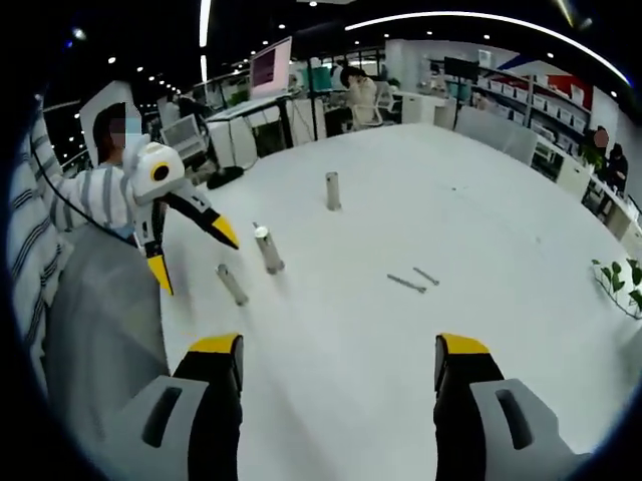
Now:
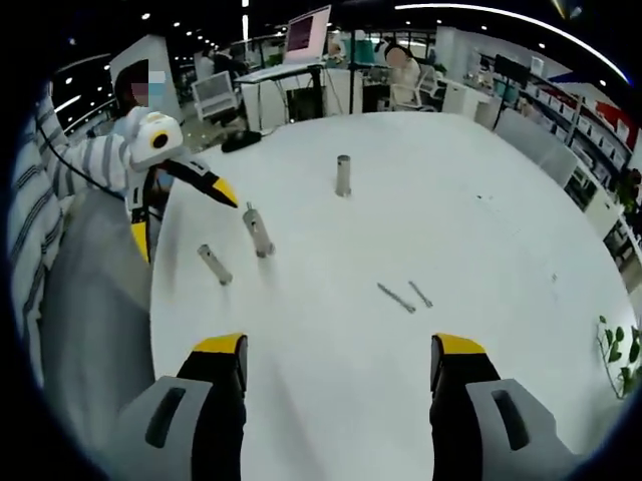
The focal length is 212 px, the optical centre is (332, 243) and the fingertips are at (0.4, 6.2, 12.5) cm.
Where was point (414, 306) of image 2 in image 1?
[424, 286]
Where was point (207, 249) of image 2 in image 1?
[224, 267]
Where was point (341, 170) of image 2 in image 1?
[330, 186]
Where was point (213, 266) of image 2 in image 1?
[230, 286]
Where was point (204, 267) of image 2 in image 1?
[220, 290]
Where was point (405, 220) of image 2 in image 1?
[396, 220]
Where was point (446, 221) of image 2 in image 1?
[432, 215]
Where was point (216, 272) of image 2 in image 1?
[233, 292]
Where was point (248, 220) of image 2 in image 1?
[259, 236]
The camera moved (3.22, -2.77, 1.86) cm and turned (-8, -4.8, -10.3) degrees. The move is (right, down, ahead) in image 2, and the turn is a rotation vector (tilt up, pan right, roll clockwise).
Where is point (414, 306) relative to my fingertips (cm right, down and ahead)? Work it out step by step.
In image 1: (424, 286)
Lens distortion: small
With the camera's turn undone = (424, 286) rotated by (8, 4.8, 10.3) degrees = (437, 275)
Parallax in y = 275 - 306 = -31 px
Pixels from centre = 275 - 243 = 32 px
Depth = (focal length · move down - pixels from centre · move ahead) / parallax = (212 · (-2.77) - 32 · 1.86) / (-31) = (-587.24 - 59.52) / (-31) = -646.76 / (-31) = 20.9 cm
Right of the camera ≈ 8.8 cm
Down from the camera ≈ 6.6 cm
From the fingertips = (right, down, depth) - fingertips = (8.8, 6.6, 20.9) - (0.4, 6.2, 12.5) = (8.4, 0.4, 8.4) cm
If I closed now, would that point be between the fingertips? no
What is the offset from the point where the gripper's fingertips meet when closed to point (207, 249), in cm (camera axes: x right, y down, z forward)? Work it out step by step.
In image 1: (224, 267)
Lens distortion: too large to triangulate
Depth by eye ≈ 18.9 cm
Right of the camera ≈ -12.8 cm
Down from the camera ≈ 0.5 cm
From the fingertips = (right, down, depth) - fingertips = (-12.8, 0.5, 18.9) - (0.4, 6.2, 12.5) = (-13.2, -5.7, 6.4) cm
If I closed now, would that point be between the fingertips? no
